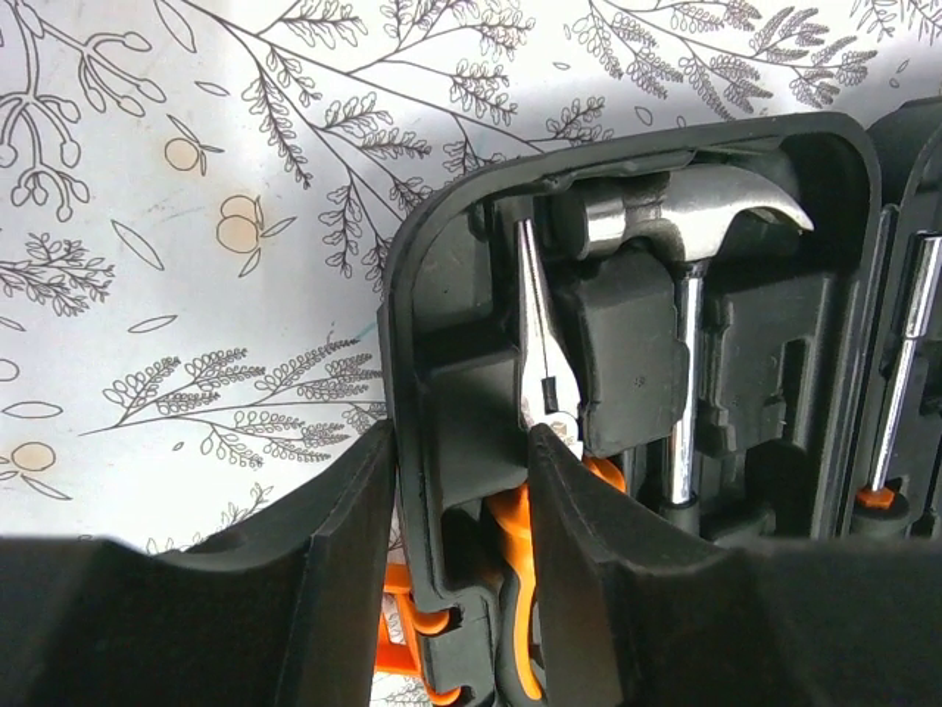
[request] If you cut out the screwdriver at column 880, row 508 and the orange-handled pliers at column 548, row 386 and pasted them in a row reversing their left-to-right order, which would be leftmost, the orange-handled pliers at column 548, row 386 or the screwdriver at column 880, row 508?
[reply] the screwdriver
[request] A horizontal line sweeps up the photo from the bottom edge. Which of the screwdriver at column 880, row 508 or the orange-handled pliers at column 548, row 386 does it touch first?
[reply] the screwdriver
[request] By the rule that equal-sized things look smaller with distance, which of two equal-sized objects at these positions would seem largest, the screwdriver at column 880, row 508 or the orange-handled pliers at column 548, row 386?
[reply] the orange-handled pliers
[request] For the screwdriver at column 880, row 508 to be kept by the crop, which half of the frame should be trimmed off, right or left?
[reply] left
